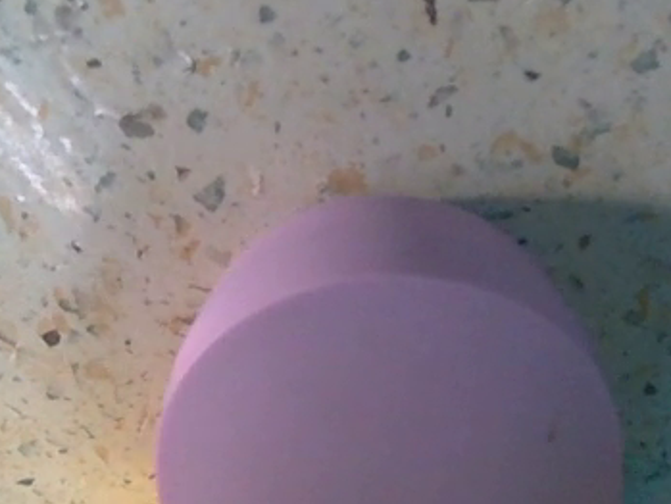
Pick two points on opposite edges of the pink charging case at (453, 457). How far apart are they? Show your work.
Actual size ≈ 3.8 cm
Edges: (158, 457), (620, 457)
Size in the image = 620 − 158 = 462 px
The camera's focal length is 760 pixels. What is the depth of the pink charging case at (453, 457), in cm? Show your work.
Distance = focal length × actual size ÷ size in the image = 760 × 3.8 ÷ 462 = 6.3 cm
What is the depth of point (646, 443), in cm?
9.2
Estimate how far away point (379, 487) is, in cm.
6.1
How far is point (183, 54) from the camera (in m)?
0.071
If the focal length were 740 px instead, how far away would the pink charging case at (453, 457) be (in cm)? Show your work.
Distance = focal length × actual size ÷ size in the image = 740 × 3.8 ÷ 462 = 6.1 cm
